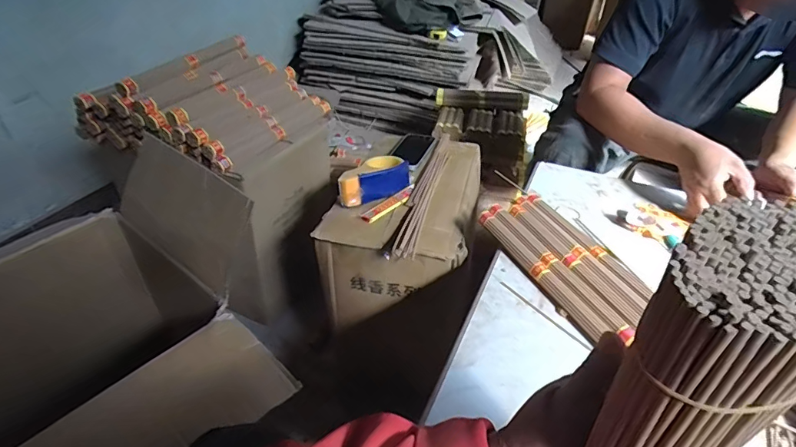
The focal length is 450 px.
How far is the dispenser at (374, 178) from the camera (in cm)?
89.1
